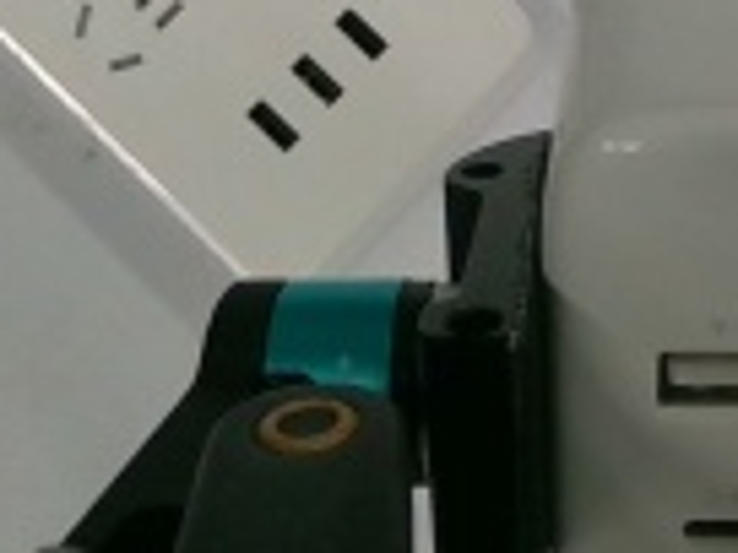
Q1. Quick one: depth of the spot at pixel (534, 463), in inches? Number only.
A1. 3.5

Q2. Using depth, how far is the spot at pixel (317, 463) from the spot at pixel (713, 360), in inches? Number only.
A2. 1.3

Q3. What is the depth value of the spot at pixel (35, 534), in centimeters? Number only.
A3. 30.7

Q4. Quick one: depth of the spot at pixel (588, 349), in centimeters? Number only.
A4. 8.7

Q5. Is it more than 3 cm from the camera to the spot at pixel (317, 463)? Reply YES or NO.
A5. YES.

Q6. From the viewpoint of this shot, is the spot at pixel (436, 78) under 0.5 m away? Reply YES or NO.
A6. YES.

